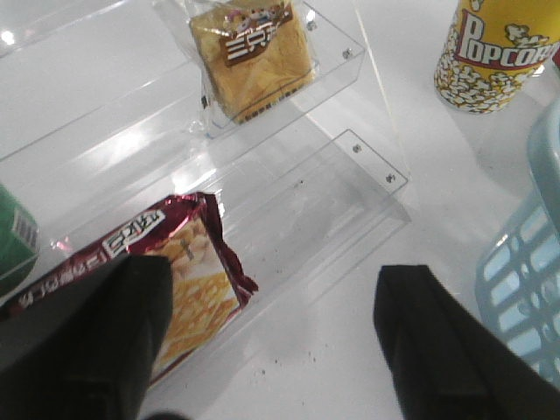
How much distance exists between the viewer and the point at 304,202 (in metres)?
0.414

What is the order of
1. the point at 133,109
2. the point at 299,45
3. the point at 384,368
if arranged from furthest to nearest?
the point at 133,109
the point at 384,368
the point at 299,45

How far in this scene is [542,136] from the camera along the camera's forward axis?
0.228m

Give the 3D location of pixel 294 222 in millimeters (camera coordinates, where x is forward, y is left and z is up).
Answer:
(402, -13, -30)

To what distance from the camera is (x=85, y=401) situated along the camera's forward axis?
71 millimetres

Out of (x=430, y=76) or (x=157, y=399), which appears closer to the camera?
(x=157, y=399)

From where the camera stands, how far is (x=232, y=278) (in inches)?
12.53

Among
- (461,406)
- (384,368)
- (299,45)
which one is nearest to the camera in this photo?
(461,406)

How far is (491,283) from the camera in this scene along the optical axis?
338 mm

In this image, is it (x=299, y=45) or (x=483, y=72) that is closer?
(x=299, y=45)

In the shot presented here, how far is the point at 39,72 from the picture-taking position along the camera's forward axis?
1.633 ft

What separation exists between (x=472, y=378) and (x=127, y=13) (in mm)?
595

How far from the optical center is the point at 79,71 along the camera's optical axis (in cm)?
49.9

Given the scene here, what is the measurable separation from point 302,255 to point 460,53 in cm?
25.6

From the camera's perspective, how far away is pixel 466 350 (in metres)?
0.078

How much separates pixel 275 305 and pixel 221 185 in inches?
5.12

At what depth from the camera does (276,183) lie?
1.393 feet

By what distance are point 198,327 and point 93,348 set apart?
9.74 inches

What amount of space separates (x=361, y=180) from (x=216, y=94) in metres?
0.189

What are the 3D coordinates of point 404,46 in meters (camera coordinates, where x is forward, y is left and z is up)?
(0.531, -0.153, 0.177)

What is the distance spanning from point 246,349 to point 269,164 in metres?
0.179

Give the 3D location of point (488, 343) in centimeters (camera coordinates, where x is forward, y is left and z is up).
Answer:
(8.0, -3.8, -2.8)

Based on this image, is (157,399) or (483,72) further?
(483,72)
